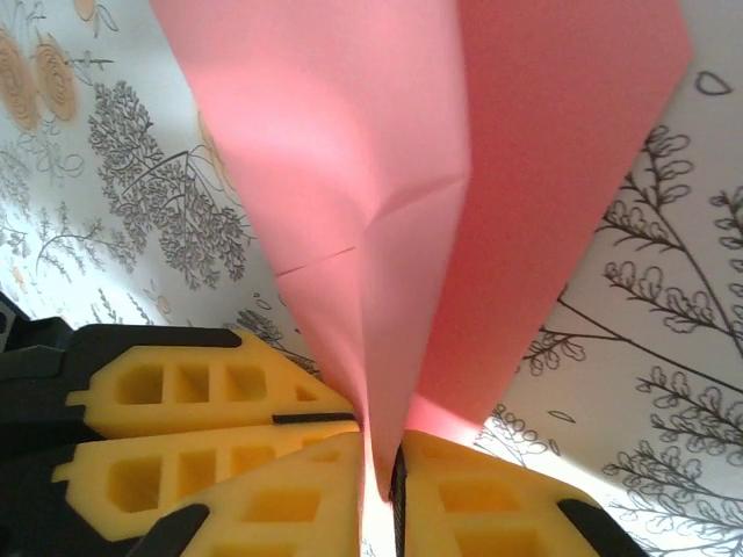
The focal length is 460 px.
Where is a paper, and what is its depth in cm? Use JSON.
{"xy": [331, 101], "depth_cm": 9.3}
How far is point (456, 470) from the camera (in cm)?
7.1
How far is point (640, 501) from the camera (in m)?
0.084
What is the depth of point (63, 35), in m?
0.151
